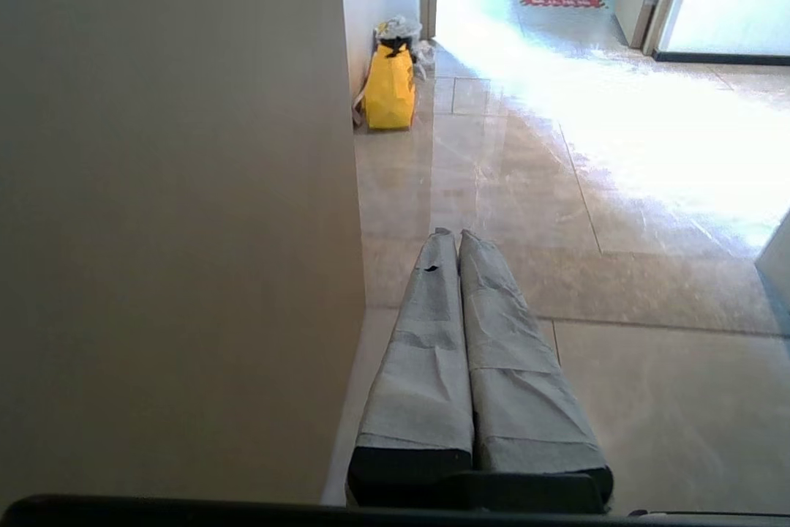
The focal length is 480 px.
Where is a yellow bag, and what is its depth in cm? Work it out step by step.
Position in the image: (389, 88)
Edges: (366, 86), (415, 86)
Size in pixels = 415 - 366 = 49 px
Physical size ≈ 18.4 cm
Distance = focal length * physical size / size in pixels = 480 * 18.4 / 49 = 180.2 cm
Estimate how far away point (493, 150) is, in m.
1.66
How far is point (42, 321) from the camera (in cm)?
20.1
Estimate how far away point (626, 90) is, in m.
2.12
